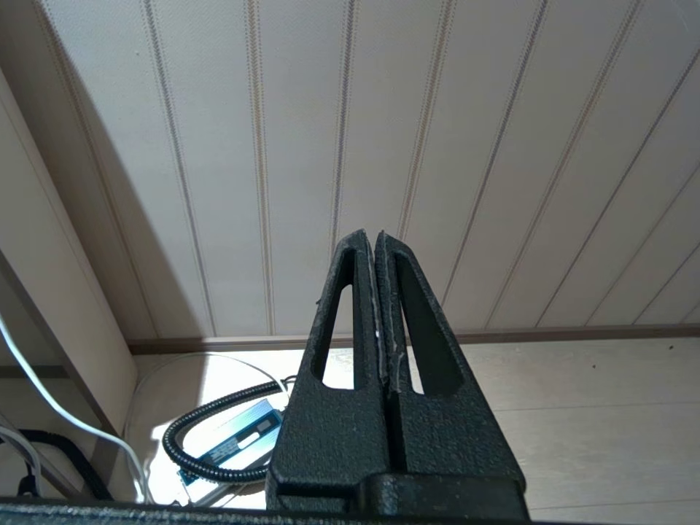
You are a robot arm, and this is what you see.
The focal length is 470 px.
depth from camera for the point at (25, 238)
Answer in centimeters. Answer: 59.9 centimeters.
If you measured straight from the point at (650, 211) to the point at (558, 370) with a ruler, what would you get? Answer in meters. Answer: 0.337 meters.
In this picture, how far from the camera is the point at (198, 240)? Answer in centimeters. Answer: 82.6 centimeters.
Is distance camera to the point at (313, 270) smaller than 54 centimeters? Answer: No.
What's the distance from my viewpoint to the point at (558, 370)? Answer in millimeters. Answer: 916 millimeters.
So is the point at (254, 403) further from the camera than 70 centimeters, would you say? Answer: Yes.
